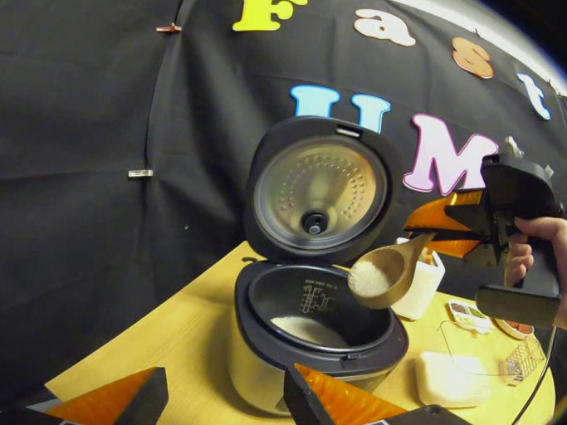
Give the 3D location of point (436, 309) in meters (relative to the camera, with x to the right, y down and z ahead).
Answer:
(0.476, 0.294, 0.651)

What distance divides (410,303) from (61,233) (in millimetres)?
954

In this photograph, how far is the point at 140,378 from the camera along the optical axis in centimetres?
9.3

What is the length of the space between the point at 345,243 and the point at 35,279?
2.536 ft

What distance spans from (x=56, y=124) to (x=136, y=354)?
675 mm

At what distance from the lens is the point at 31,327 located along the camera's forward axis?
41.6 cm

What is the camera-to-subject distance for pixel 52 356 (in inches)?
18.52

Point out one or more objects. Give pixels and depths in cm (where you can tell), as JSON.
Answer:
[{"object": "wire basket", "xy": [523, 359]}, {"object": "rice cooker", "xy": [276, 361], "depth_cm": 21.8}, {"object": "wooden spoon", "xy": [380, 278]}]

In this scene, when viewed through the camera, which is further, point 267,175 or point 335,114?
point 335,114

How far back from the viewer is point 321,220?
41.1 centimetres

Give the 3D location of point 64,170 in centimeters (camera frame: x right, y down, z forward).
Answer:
(-58.0, -16.0, 53.6)

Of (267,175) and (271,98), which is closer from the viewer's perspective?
(267,175)

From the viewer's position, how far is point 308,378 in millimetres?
115

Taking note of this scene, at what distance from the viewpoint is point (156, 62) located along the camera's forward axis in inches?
30.93

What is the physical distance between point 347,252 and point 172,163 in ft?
2.45

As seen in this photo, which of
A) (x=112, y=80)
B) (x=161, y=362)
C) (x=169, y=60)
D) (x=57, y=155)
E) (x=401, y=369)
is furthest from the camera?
(x=169, y=60)

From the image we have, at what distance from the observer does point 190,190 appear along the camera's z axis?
918 mm

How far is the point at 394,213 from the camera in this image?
2.762 feet
